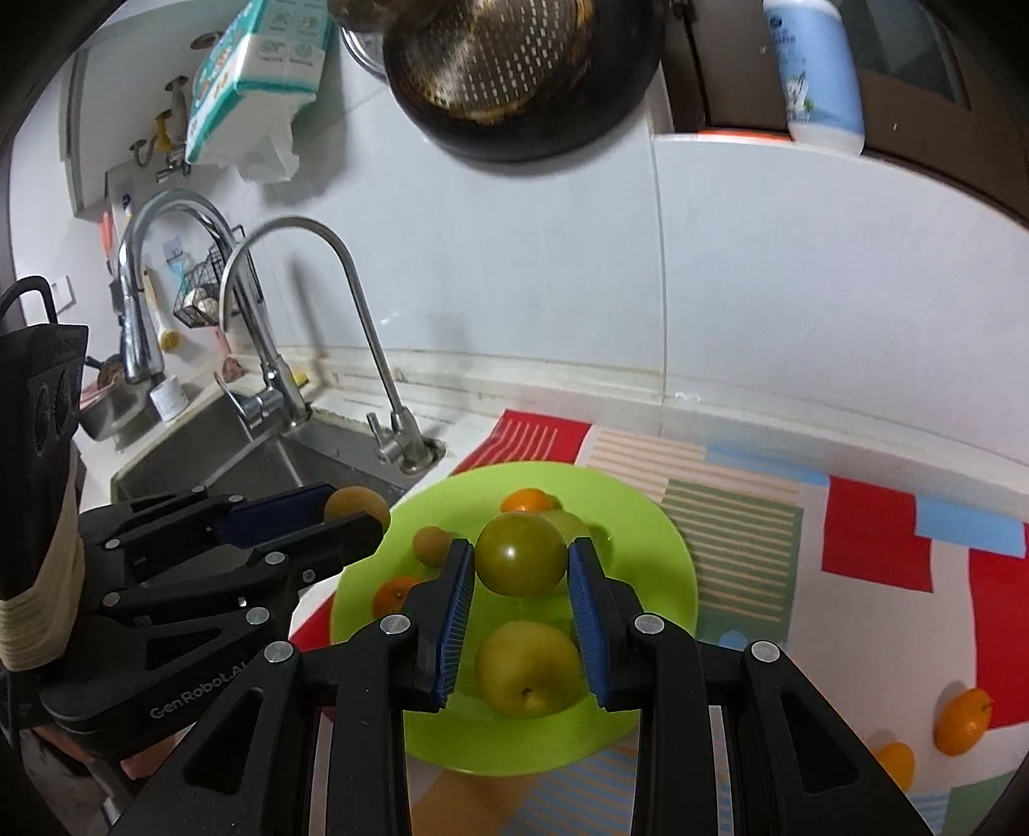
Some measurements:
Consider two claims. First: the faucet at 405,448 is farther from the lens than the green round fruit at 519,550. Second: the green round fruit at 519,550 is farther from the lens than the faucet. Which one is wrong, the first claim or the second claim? the second claim
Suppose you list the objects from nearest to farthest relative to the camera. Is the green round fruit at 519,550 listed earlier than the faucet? yes
